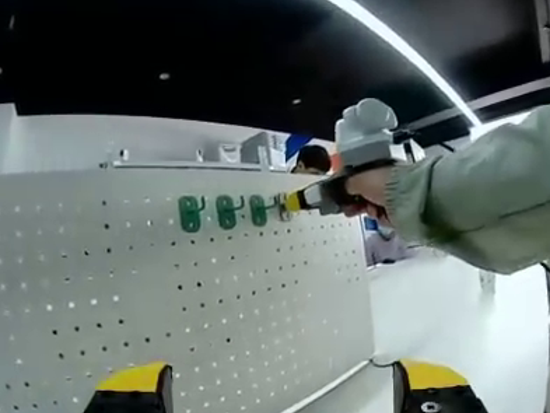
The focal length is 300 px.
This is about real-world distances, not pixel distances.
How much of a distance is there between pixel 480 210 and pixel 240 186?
11.57 inches

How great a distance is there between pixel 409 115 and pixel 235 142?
2959 millimetres

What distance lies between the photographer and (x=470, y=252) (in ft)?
0.727

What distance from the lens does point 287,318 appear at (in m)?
0.407

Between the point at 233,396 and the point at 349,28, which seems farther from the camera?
the point at 349,28

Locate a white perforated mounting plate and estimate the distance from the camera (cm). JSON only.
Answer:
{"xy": [107, 291], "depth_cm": 26.5}

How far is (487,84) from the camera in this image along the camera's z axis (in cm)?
346.7

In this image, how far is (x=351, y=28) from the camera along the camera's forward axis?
2410 millimetres

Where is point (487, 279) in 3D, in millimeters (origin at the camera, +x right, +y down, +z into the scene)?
(683, 221, 751)

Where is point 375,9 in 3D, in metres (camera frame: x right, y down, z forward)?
(0.901, -1.827, 2.165)

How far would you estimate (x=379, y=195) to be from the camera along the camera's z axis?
30.4cm

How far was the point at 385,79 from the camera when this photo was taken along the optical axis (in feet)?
10.971

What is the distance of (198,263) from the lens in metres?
0.339

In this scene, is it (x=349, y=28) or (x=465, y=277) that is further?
(x=349, y=28)

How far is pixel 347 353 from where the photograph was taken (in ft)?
1.573

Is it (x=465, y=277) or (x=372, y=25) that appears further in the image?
(x=372, y=25)

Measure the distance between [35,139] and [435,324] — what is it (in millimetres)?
3142

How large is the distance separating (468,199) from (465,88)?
185.71 inches
